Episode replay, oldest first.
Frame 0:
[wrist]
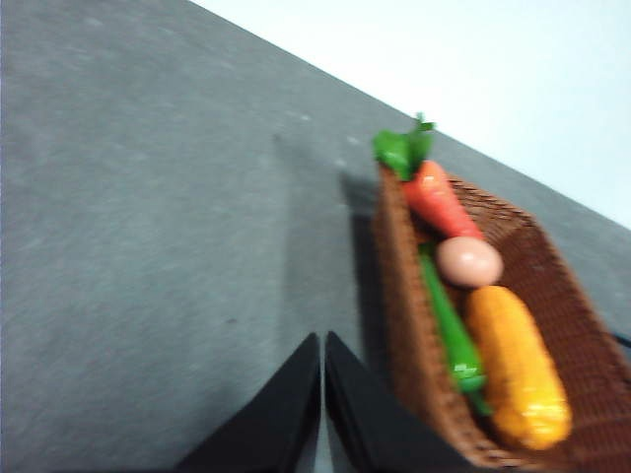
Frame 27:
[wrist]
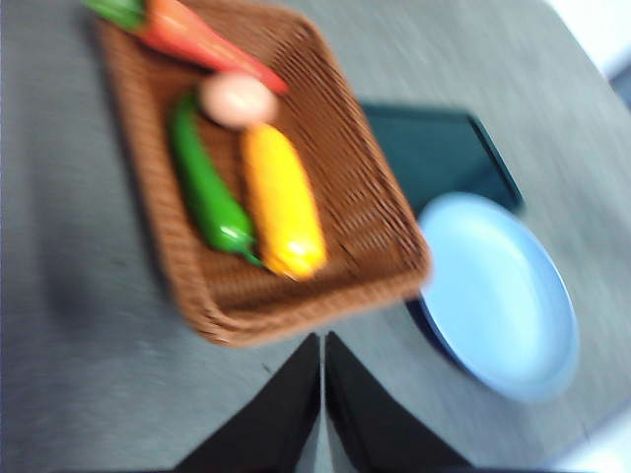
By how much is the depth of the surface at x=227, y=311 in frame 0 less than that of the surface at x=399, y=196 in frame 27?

8.7 cm

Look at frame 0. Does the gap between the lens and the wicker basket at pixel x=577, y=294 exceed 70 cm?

no

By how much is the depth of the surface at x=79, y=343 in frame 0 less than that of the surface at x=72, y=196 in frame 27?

9.2 cm

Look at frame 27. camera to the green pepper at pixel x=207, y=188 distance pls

31.1 cm

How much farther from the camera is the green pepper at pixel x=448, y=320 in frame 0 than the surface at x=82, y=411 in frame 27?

4.7 cm

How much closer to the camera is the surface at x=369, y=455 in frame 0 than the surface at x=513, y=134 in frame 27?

56.7 cm

